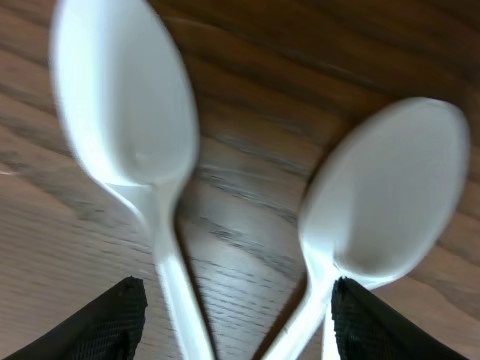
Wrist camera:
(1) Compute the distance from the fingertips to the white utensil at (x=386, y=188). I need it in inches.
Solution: around 2.2 inches
